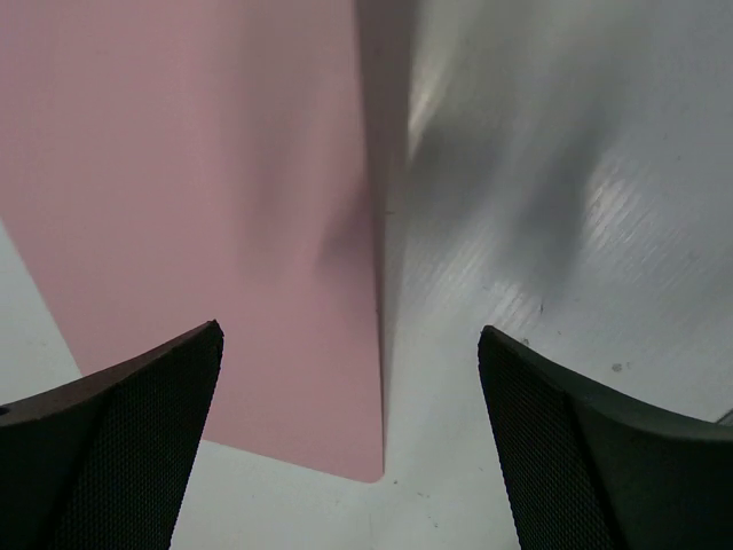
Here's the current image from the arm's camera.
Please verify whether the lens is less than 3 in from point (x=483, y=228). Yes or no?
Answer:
no
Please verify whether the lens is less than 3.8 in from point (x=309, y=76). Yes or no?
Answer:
no
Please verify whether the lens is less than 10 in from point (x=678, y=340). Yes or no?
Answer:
yes
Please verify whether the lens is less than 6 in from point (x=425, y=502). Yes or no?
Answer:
no
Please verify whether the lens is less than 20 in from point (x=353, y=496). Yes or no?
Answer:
yes
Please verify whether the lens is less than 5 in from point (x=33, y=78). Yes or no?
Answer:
no
